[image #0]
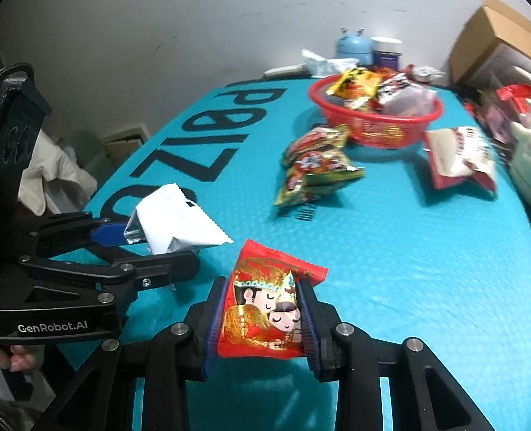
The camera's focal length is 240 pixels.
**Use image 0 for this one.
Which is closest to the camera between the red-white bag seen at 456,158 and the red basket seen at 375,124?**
The red-white bag is nearer.

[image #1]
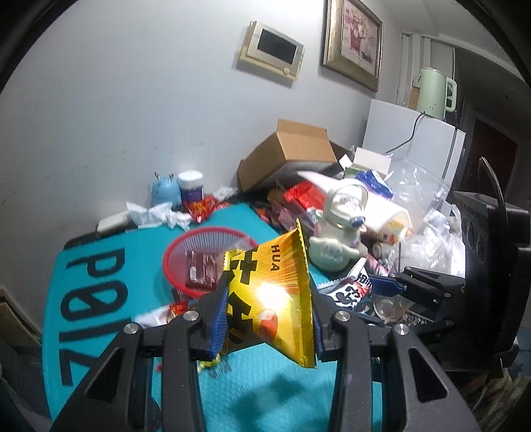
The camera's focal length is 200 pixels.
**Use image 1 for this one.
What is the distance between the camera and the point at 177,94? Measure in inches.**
16.9 inches.

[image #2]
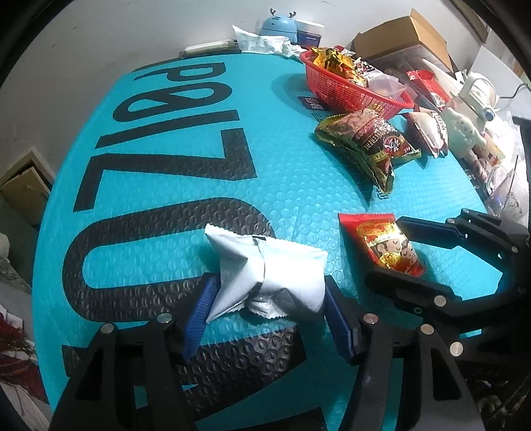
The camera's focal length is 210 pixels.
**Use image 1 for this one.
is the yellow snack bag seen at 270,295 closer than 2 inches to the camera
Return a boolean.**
False

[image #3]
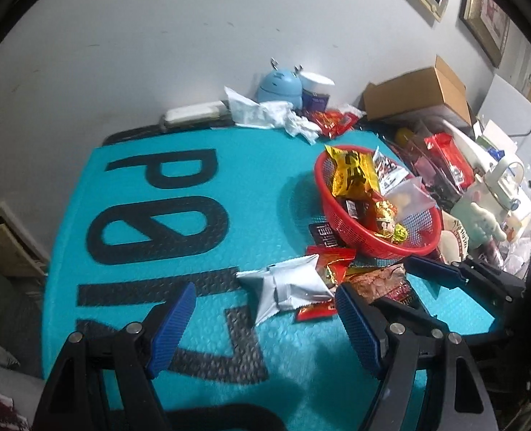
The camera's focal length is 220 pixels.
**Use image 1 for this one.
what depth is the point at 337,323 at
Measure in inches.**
The point at 337,323 sits about 2.8 inches away.

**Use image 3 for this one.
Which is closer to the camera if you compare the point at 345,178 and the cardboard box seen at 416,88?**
That's the point at 345,178.

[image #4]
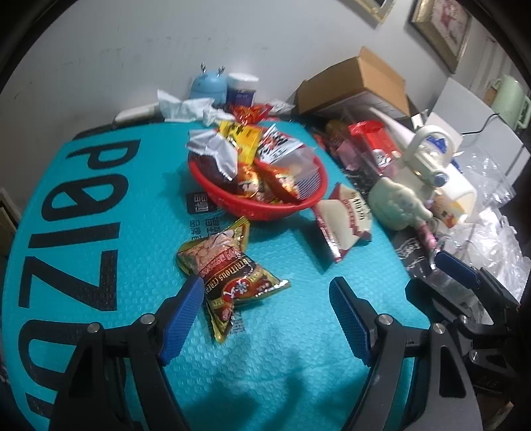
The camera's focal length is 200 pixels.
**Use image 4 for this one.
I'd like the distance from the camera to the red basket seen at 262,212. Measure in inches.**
I'd say 7.9 inches.

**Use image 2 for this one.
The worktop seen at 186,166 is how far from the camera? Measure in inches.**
6.5 inches.

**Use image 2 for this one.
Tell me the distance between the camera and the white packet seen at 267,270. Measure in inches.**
Approximately 3.5 inches.

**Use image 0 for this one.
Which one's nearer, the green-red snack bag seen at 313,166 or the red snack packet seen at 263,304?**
That's the red snack packet.

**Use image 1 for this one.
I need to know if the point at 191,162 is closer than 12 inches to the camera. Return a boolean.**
False

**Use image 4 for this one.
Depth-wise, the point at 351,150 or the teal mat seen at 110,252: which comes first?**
The teal mat seen at 110,252 is in front.

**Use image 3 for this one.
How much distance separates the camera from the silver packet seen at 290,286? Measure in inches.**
6.5 inches from the camera.

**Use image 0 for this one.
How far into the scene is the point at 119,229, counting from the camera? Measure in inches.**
It's 6.0 inches away.

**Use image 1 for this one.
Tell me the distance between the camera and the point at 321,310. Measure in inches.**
About 3.2 inches.

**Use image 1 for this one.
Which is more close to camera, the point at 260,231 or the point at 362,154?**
Going with the point at 260,231.

